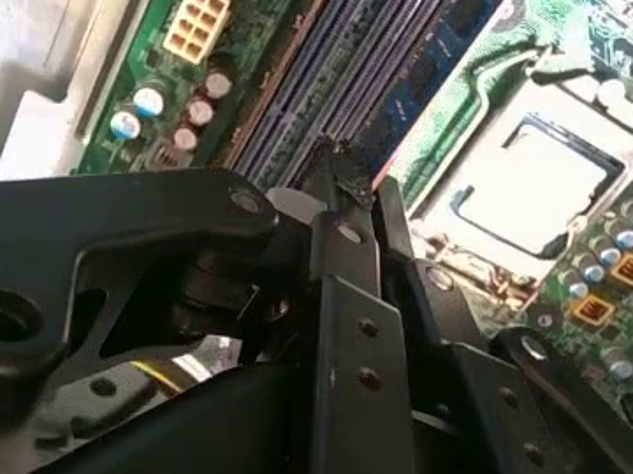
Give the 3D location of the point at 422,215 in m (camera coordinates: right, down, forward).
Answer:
(0.032, -0.007, 0.207)

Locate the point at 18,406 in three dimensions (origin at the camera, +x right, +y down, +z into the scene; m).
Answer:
(-0.029, 0.016, 0.068)

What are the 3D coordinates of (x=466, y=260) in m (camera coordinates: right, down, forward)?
(0.047, 0.007, 0.216)

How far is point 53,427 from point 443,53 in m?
0.209

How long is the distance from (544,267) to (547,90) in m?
0.058

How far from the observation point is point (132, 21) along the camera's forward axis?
0.628 feet

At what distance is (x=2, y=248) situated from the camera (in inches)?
3.04

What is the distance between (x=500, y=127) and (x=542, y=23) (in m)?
0.029

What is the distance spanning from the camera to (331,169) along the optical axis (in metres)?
0.152

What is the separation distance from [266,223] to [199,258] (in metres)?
0.014

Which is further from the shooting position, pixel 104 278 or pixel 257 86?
pixel 257 86

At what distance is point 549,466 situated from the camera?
0.269 feet

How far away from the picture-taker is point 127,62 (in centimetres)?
18.9

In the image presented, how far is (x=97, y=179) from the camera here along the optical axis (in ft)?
0.315

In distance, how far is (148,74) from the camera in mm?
187

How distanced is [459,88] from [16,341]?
5.82 inches

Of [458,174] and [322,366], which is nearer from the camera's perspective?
[322,366]

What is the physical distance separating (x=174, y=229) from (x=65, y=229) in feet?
0.050

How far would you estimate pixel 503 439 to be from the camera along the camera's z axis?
0.272ft

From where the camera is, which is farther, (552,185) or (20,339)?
(552,185)

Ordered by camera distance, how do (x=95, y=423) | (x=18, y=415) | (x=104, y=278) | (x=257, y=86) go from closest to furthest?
(x=18, y=415) < (x=104, y=278) < (x=257, y=86) < (x=95, y=423)

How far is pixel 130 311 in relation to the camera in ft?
0.334

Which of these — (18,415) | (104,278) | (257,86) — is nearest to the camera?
(18,415)
